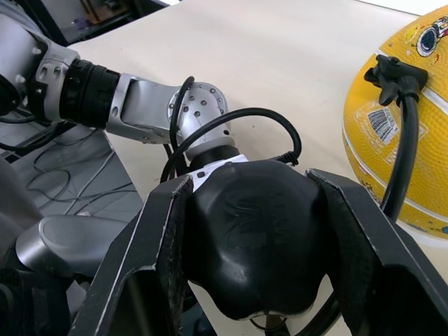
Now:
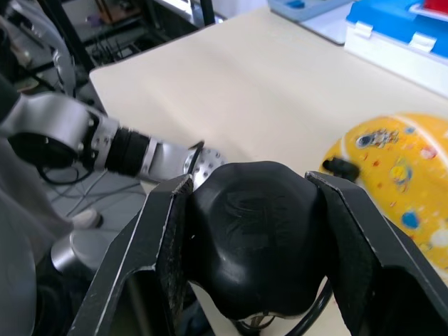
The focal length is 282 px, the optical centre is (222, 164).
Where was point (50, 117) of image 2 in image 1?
out of view
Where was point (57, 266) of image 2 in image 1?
[22, 259]
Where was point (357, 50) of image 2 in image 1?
out of view
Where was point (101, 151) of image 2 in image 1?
[51, 85]
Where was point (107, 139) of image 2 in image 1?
[58, 68]
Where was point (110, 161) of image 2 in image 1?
[65, 104]
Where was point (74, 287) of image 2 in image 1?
[40, 282]
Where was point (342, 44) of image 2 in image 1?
out of view
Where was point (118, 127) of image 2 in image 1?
[76, 57]
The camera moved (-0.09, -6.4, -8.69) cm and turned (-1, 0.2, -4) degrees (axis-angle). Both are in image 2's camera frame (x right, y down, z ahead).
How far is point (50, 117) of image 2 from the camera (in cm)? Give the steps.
Match in image 1: out of view, so can't triangulate
Estimated depth ≈ 29.0 cm
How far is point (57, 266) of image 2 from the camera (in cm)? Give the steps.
Match in image 1: (22, 259)
Lens distortion: small
Without the rotation = (22, 259) rotated by (1, -0.2, 4) degrees = (16, 240)
Shift in x = 16 - 57 = -41 px
Pixels from centre = 16 - 222 = -206 px
Depth = (focal length * move right - pixels from centre * move ahead) / shift = (282 * (-0.09) - (-206) * (-8.69)) / (-41) = (-25.38 - 1790.14) / (-41) = -1815.52 / (-41) = 44.3 cm
